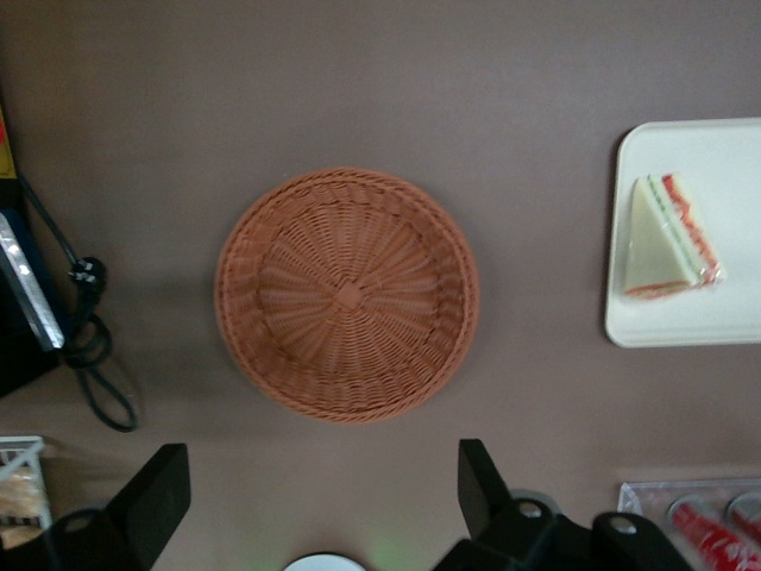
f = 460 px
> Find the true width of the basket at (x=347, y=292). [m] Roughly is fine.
0.29
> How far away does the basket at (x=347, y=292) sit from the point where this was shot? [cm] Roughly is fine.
55
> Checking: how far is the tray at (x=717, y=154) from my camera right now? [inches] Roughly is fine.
21
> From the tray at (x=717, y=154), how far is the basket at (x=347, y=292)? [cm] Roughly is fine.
45
